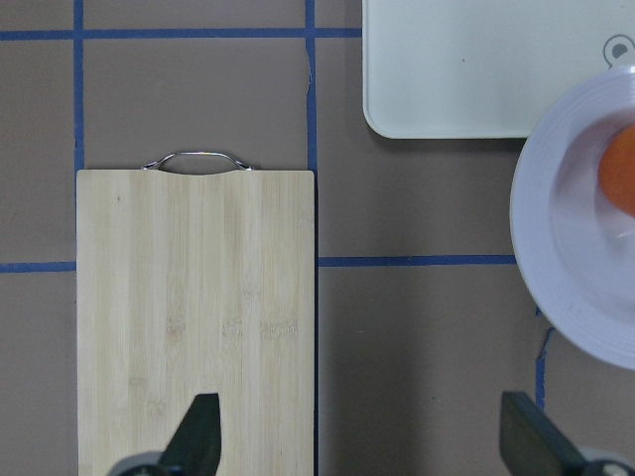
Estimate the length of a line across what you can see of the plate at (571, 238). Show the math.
True size ≈ 20.5 cm
Edge pixels: (572, 89), (572, 341)
Apparent size = 341 - 89 = 252 px
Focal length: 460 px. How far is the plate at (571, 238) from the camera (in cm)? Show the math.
Distance = focal length * true size / apparent size = 460 * 20.5 / 252 = 37.4 cm
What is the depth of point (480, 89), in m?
0.477
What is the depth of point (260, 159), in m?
0.478
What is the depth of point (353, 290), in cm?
48.3
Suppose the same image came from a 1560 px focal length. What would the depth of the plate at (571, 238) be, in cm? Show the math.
Distance = focal length * true size / apparent size = 1560 * 20.5 / 252 = 126.9 cm
